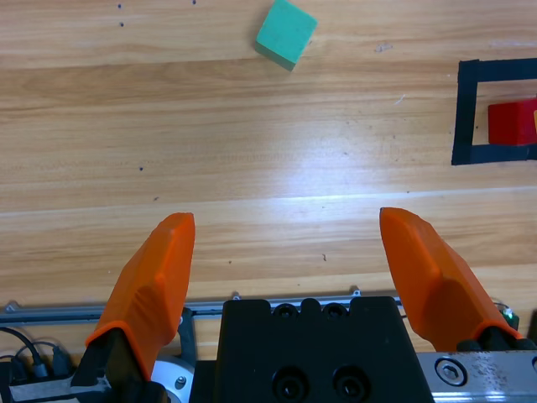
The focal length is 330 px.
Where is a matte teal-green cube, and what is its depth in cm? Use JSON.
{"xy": [288, 28], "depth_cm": 27.6}
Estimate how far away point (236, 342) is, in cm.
7.2
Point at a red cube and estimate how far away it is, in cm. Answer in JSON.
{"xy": [512, 121], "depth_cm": 30.5}
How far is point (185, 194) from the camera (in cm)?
34.8
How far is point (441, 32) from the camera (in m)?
0.317
